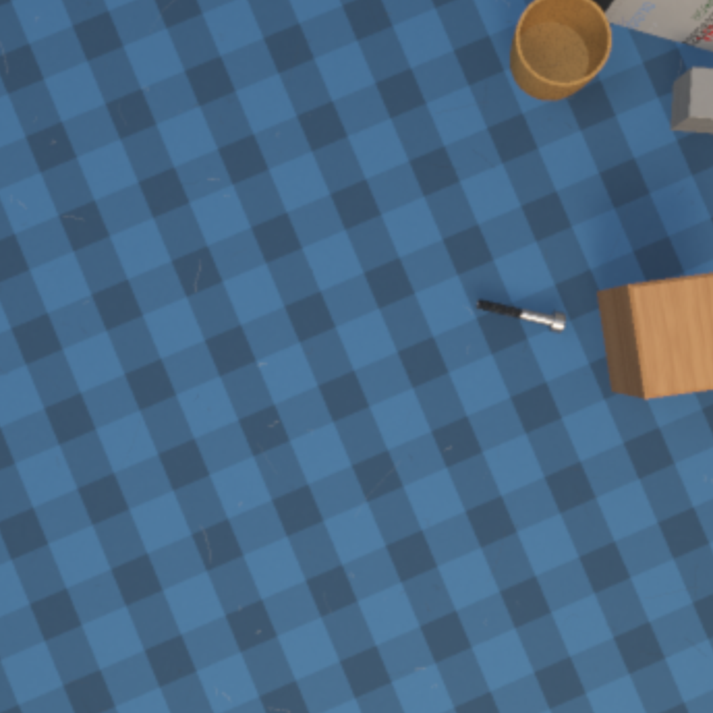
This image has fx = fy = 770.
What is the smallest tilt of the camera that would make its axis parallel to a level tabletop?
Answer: about 88 degrees
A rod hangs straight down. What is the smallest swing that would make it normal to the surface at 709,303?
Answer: about 0 degrees
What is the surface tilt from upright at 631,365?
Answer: about 1 degree
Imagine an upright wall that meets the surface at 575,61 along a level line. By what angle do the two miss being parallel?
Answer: about 89 degrees
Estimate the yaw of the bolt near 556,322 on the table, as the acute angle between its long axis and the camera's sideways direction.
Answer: about 13 degrees
